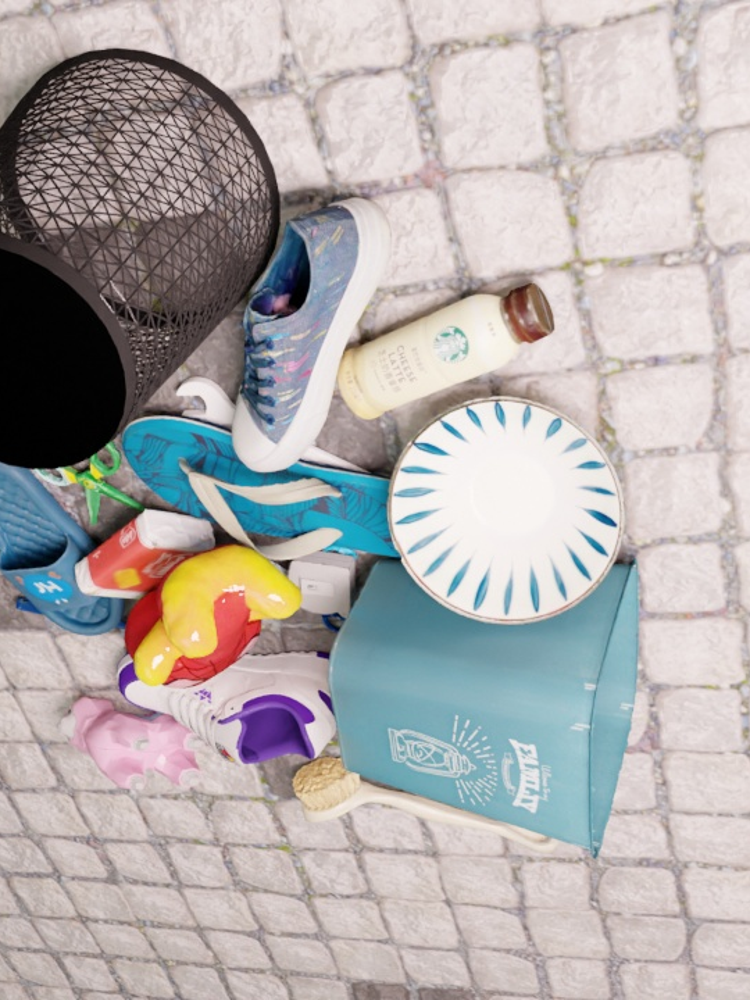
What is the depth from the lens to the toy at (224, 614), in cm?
112.6
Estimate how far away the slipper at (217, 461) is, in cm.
106.8
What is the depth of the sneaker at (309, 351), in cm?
94.2
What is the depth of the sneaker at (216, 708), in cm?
122.1
